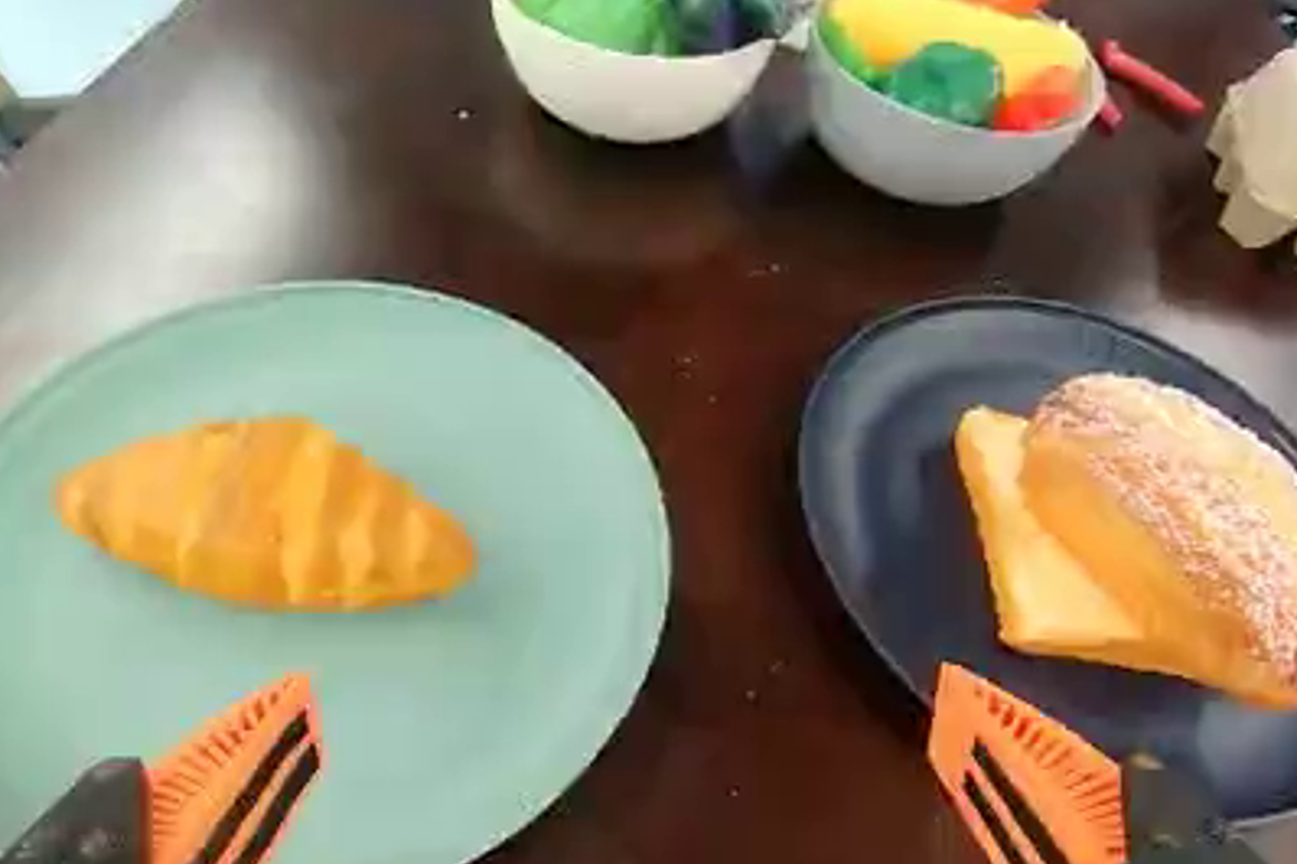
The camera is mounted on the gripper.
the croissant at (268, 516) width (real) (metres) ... 0.065
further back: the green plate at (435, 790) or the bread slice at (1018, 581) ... bread slice
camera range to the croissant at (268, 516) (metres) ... 0.250
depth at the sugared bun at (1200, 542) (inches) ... 10.1
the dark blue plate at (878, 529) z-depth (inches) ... 12.7
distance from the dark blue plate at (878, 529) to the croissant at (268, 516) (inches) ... 9.1
